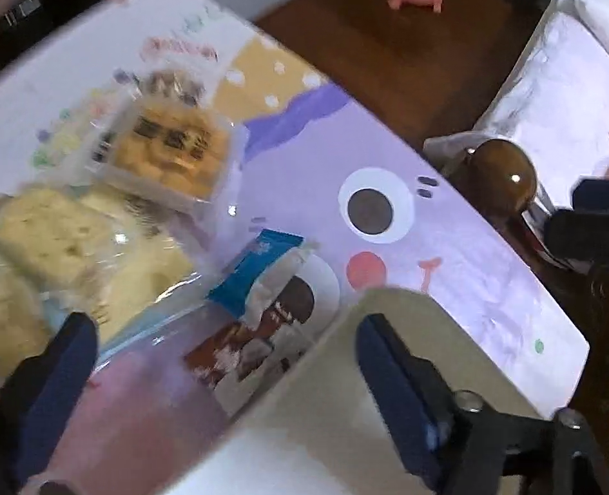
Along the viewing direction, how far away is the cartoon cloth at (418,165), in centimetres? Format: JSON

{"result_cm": 35}

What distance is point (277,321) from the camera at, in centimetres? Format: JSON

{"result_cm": 29}

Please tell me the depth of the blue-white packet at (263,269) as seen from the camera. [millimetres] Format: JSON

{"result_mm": 269}

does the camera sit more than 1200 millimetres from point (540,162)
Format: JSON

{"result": false}

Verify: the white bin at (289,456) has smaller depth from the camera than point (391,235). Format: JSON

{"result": true}

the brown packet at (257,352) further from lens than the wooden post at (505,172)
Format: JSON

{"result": false}

